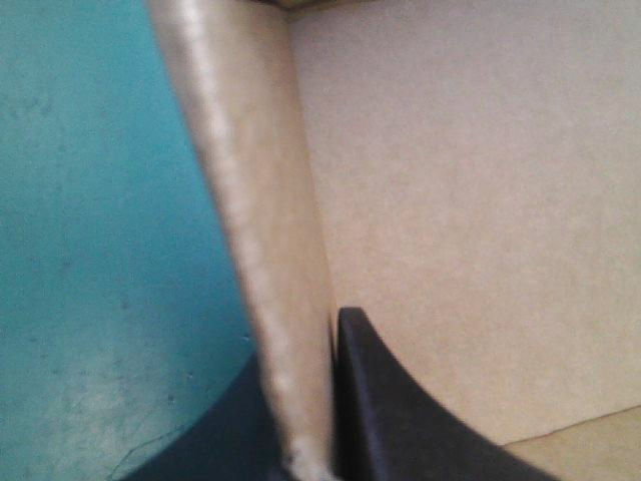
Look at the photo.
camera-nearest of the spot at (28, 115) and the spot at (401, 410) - The spot at (401, 410)
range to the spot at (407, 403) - 8 centimeters
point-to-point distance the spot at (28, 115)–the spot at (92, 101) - 3 centimeters
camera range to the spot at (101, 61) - 25 centimeters
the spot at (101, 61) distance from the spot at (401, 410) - 24 centimeters
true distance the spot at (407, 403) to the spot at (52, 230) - 22 centimeters
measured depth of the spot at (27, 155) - 24 centimeters
